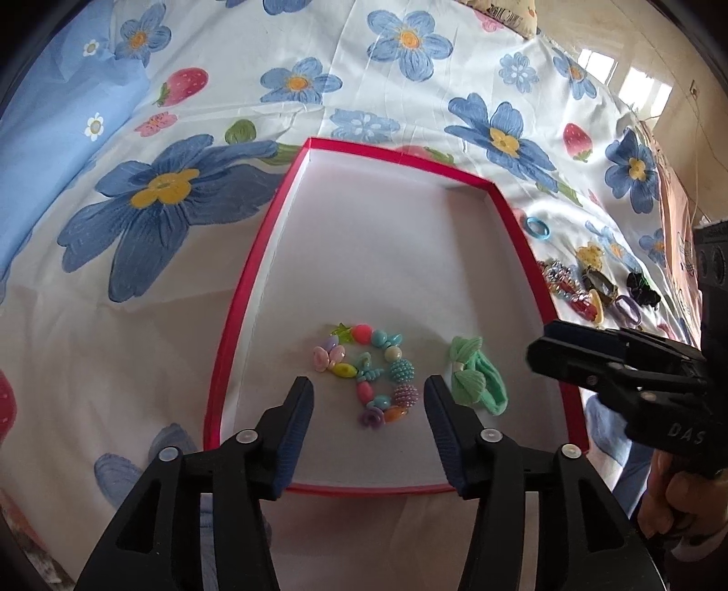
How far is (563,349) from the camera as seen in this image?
0.114 m

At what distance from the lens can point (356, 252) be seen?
202 mm

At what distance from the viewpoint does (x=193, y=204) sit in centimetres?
21.7

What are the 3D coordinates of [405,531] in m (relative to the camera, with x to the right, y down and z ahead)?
(0.018, 0.108, 0.106)

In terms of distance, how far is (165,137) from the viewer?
281 millimetres

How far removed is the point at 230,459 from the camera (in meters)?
0.063

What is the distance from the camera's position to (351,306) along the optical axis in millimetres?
175

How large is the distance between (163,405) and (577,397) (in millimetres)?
263

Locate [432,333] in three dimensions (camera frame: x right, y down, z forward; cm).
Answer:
(4.0, 1.4, 17.7)

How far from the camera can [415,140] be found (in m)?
0.378

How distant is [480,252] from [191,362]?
0.243 meters

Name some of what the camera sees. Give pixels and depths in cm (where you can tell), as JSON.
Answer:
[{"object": "multicoloured bead bracelet", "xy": [368, 372]}, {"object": "green hair tie", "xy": [473, 382]}, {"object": "shallow red-rimmed box", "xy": [237, 296], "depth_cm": 13.0}]

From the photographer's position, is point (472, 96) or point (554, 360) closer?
point (554, 360)

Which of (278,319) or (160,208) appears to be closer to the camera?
(278,319)

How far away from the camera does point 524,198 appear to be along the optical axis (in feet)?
1.147

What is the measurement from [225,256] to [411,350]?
0.470ft

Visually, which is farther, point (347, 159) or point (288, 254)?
point (347, 159)

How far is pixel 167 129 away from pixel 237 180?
259 millimetres
